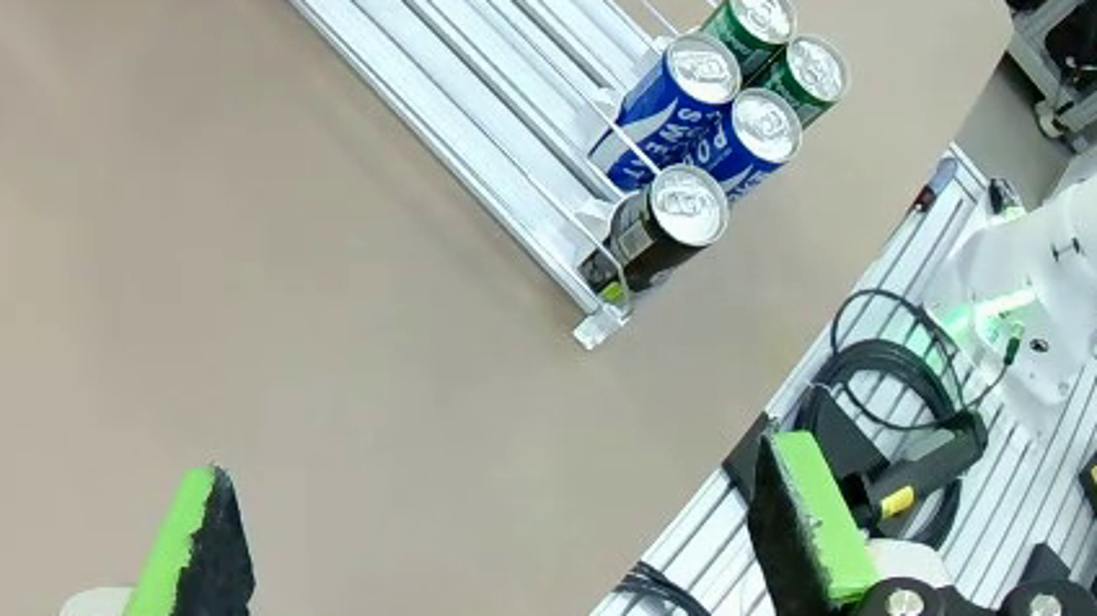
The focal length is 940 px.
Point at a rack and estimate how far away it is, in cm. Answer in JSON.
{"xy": [456, 9], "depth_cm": 70.1}
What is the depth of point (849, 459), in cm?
77.8
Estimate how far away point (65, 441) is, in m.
0.516
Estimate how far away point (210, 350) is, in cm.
56.0
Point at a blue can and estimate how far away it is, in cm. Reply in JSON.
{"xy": [692, 86], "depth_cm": 55.1}
